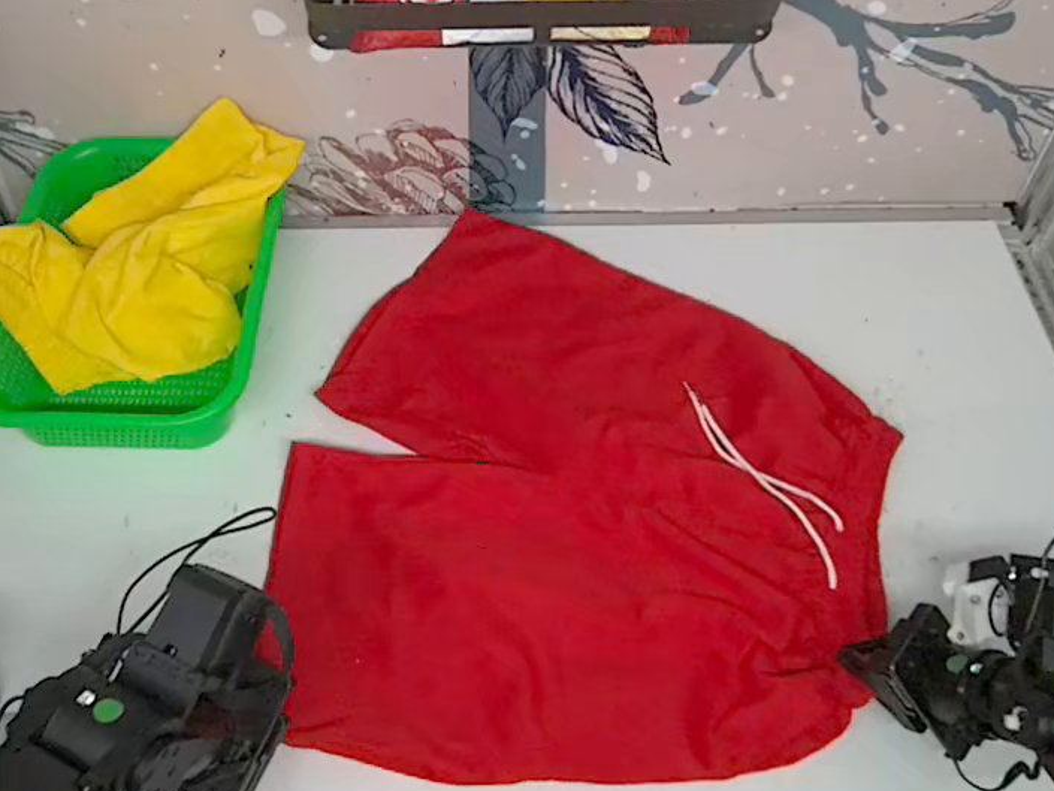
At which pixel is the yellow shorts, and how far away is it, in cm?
(145, 274), 106.1 cm
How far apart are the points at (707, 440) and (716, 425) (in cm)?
2.1
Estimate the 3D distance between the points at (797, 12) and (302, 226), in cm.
58.3
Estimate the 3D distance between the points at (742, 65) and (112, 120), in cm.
66.8
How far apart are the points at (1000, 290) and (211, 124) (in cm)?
87.5
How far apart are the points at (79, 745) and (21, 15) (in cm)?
76.7
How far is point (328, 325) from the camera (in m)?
1.137
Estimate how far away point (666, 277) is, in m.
1.185
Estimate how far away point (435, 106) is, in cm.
116.9
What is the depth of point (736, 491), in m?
1.004
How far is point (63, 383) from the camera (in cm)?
105.3
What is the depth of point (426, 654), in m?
0.917
